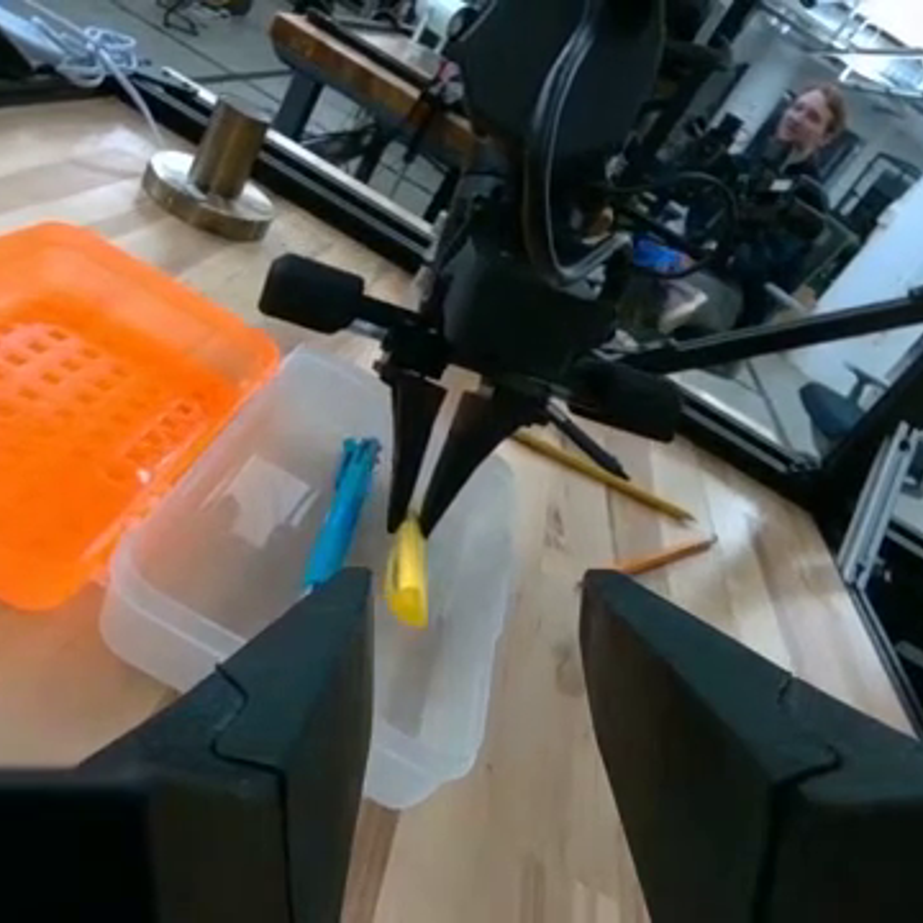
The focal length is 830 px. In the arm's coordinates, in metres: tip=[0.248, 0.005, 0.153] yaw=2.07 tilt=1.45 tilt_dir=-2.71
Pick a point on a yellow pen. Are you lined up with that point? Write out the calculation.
Yellow pen: at (406, 578)
Spot straight below the gripper: below the picture
Gap right in the picture ≈ 0.047 m
Gap up in the picture ≈ 0.182 m
Picture right, in the arm's axes = (cos(yaw), sin(yaw)) = (cos(2.07), sin(2.07)) = (-0.479, 0.878)
Picture up, in the arm's axes = (-sin(yaw), cos(yaw)) = (-0.878, -0.479)
Move = gap right × picture right + gap up × picture up = 0.047 × (-0.479, 0.878) + 0.182 × (-0.878, -0.479) = (-0.182, -0.046) m
Goal = tip + move = (0.248, 0.005) + (-0.182, -0.046) = (0.066, -0.041) m
Length of the move = √((-0.182)² + (-0.046)²) = 0.188 m
Lined up (within 0.02 m)? 0.188 ≥ 0.02, so no
